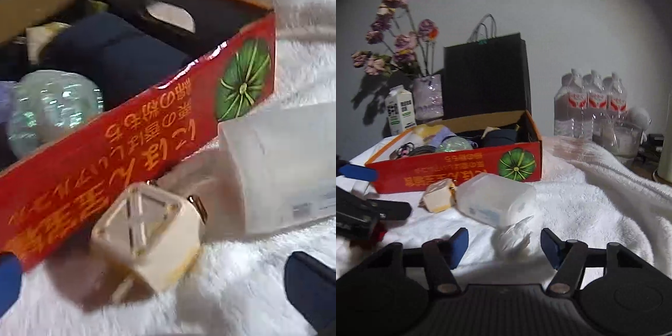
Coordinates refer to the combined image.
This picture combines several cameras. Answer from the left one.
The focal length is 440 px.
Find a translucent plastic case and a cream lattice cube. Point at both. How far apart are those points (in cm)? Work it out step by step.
Translucent plastic case: pixel (299, 166), depth: about 20.2 cm
Cream lattice cube: pixel (146, 249), depth: about 19.1 cm
Offset across the image: about 8.1 cm
Depth offset = 20.2 - 19.1 = 1.1 cm
Distance = sqrt(offset across the image^2 + depth offset^2) = sqrt(8.1^2 + 1.1^2) = 8.2 cm
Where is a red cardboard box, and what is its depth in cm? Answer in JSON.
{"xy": [99, 161], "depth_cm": 21.7}
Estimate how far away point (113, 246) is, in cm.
19.8
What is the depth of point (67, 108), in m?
0.232
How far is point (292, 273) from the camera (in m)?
0.131
